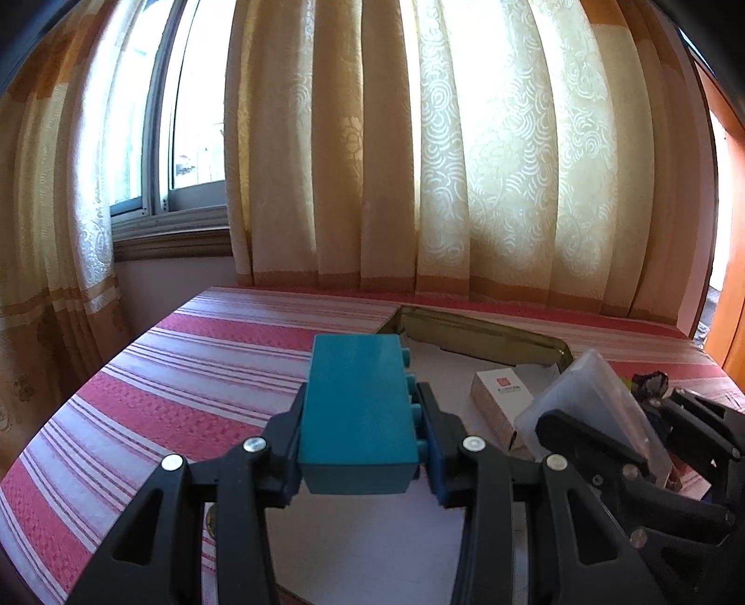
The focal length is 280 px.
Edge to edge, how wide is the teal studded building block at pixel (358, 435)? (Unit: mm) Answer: Approximately 37 millimetres.
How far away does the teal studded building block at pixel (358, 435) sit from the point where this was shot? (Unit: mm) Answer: Approximately 85 millimetres.
